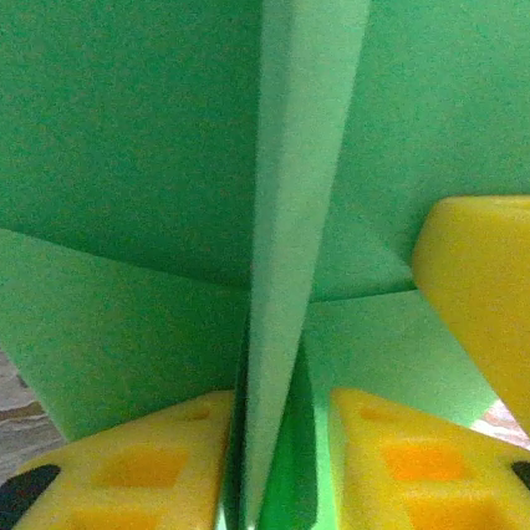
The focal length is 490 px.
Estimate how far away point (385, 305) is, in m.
0.08
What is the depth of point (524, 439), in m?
0.16
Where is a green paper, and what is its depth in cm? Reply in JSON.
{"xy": [113, 342], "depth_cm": 7.7}
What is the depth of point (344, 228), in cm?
7.8
